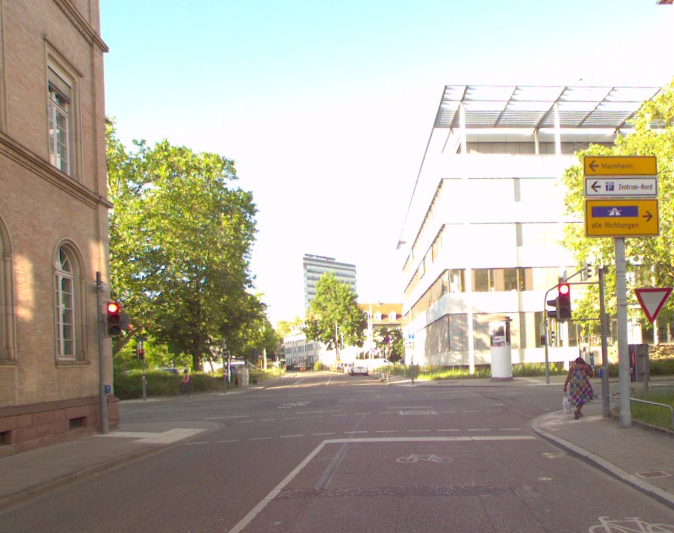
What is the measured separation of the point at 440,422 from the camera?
13.3m

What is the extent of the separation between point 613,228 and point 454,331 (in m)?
36.1

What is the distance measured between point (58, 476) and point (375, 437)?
18.0 ft

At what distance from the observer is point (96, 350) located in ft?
49.8

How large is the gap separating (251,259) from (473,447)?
2973 cm

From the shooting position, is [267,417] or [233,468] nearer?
[233,468]

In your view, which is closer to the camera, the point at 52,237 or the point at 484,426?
the point at 484,426

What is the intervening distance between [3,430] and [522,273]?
138ft

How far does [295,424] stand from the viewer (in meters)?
14.7

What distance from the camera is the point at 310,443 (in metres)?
10.8

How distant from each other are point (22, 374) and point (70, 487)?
4169mm

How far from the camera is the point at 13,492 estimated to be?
7.78m

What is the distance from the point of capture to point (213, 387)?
38.8m

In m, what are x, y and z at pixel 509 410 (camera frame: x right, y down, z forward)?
(5.21, 4.18, 15.91)

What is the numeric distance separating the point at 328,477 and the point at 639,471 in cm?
416

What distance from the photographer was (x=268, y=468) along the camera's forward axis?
8.44 m

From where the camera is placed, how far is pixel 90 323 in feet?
49.7

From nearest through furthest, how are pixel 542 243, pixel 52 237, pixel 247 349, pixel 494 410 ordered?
pixel 52 237 → pixel 494 410 → pixel 542 243 → pixel 247 349

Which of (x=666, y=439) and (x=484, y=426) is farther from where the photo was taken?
(x=484, y=426)

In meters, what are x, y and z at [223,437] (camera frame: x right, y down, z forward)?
(-2.60, 4.00, 13.41)

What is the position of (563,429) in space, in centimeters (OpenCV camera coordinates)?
(478, 332, 1096)

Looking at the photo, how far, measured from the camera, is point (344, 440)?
10937 millimetres

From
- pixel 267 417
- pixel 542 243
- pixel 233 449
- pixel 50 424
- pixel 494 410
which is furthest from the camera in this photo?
pixel 542 243
